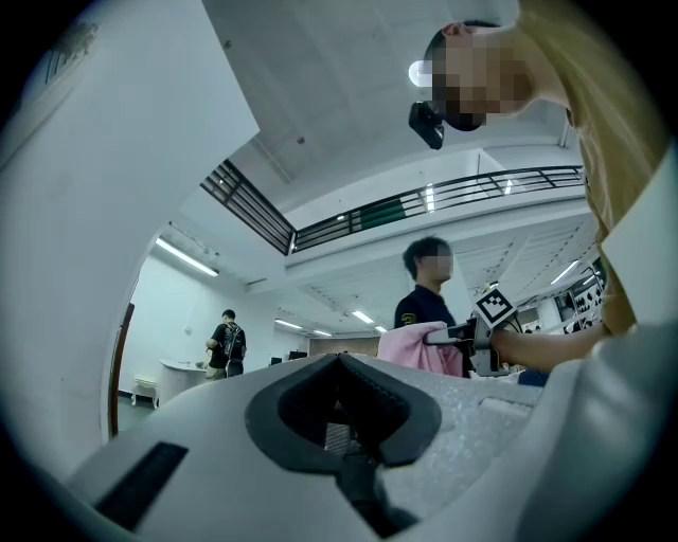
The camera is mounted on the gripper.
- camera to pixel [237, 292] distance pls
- About 10.1 ft.
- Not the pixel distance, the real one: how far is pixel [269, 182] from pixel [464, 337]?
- About 19.5 ft.
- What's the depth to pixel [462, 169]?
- About 12.0 ft.
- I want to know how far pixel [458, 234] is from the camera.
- About 5.5 ft.
